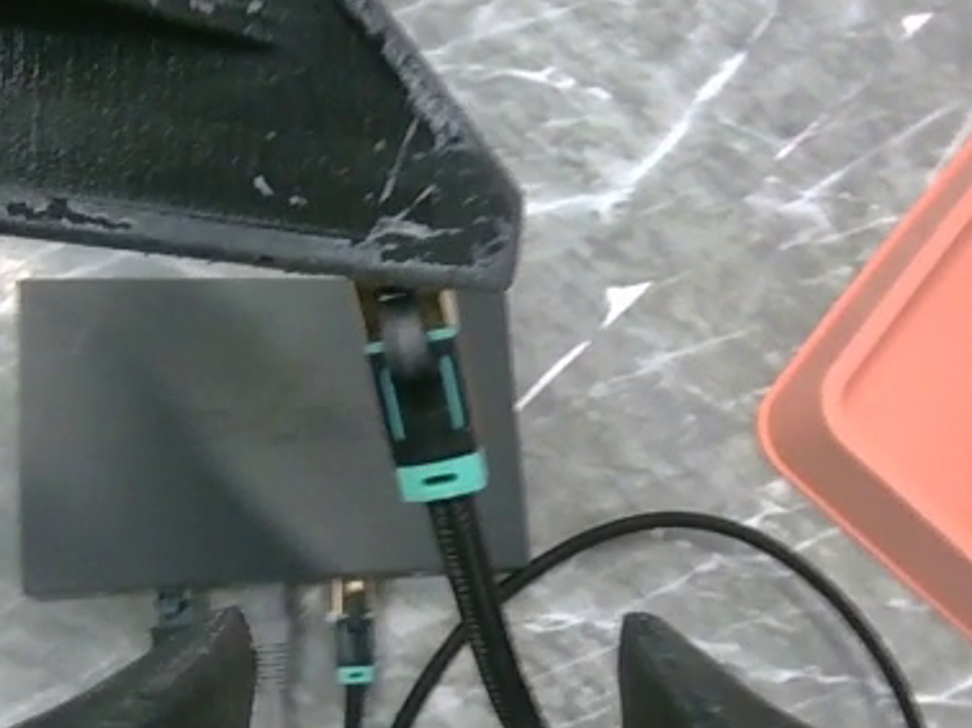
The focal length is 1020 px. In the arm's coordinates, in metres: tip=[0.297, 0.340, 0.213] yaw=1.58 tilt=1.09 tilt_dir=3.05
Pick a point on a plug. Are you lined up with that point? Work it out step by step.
Plug: pixel (417, 402)
Where the gripper would land, going straight down: (346, 683)
Error right in the image ≈ -0.005 m (measured parallel to the ground, though from here the point appears right of the landing spot)
Error up in the image ≈ 0.029 m
Image right, in the arm's axes = (cos(yaw), sin(yaw)) = (cos(1.58), sin(1.58)) = (-0.009, 1.000)
Image up, in the arm's axes = (-sin(yaw), cos(yaw)) = (-1.000, -0.009)
Move = error right × image right + error up × image up = -0.005 × (-0.009, 1.000) + 0.029 × (-1.000, -0.009) = (-0.029, -0.005) m
New position = tip + move = (0.297, 0.340) + (-0.029, -0.005) = (0.268, 0.335) m
Length of the move = √((-0.029)² + (-0.005)²) = 0.029 m
Lined up (within 0.02 m)? 0.029 ≥ 0.02, so no
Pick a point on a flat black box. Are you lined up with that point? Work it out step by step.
Flat black box: pixel (191, 443)
Where the gripper would land, going straight down: (346, 683)
Error right in the image ≈ -0.051 m
Error up in the image ≈ 0.073 m
Image right, in the arm's axes = (cos(yaw), sin(yaw)) = (cos(1.58), sin(1.58)) = (-0.009, 1.000)
Image up, in the arm's axes = (-sin(yaw), cos(yaw)) = (-1.000, -0.009)
Move = error right × image right + error up × image up = -0.051 × (-0.009, 1.000) + 0.073 × (-1.000, -0.009) = (-0.073, -0.052) m
New position = tip + move = (0.297, 0.340) + (-0.073, -0.052) = (0.224, 0.288) m
Length of the move = √((-0.073)² + (-0.052)²) = 0.090 m
Lined up (within 0.02 m)? 0.090 ≥ 0.02, so no
